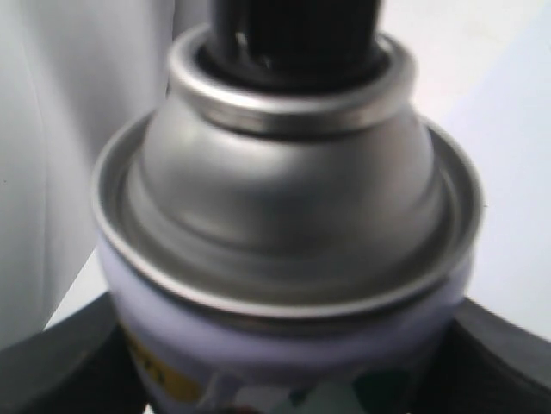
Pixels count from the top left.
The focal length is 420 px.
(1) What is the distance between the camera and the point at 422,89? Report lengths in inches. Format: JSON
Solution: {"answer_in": 9.9}
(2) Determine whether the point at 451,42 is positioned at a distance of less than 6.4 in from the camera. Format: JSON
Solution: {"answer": false}
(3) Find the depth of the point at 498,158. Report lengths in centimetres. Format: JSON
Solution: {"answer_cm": 20.7}
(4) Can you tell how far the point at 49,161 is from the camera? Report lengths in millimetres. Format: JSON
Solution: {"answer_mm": 693}
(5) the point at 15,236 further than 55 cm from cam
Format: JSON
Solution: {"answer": true}
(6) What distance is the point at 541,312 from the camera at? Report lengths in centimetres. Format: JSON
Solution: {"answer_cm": 17.8}
